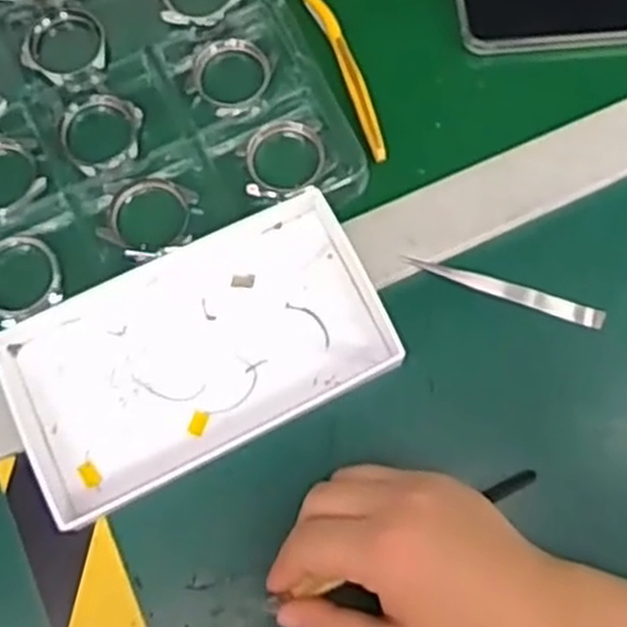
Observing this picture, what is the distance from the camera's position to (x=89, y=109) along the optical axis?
47.9cm

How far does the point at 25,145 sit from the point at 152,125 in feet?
0.23

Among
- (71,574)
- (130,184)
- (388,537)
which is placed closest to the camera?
(388,537)

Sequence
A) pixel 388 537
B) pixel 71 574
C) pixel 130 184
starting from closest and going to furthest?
pixel 388 537, pixel 71 574, pixel 130 184

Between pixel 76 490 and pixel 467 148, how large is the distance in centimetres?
26.9

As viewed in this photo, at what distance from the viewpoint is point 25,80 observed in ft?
1.57

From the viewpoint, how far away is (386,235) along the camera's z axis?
1.477 ft

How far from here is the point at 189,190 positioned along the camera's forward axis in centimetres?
46.4

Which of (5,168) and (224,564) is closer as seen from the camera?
(224,564)

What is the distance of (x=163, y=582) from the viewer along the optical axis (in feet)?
1.36

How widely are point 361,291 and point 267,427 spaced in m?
0.08

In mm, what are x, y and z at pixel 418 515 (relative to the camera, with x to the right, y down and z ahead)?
(43, 82, 354)

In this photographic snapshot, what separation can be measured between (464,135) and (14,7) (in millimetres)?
270

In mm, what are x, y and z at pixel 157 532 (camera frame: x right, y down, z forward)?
(-73, 103, 418)

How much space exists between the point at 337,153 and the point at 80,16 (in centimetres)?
16.8

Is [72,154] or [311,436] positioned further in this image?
[72,154]

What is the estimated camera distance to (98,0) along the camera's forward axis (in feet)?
1.65

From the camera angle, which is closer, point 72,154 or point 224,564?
point 224,564

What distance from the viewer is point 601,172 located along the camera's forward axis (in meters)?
0.45

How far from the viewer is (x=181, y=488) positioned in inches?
16.58

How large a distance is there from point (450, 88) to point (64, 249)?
231mm

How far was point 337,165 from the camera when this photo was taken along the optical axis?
18.20 inches

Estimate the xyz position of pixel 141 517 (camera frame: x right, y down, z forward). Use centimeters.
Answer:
(-8.1, 9.5, 41.9)
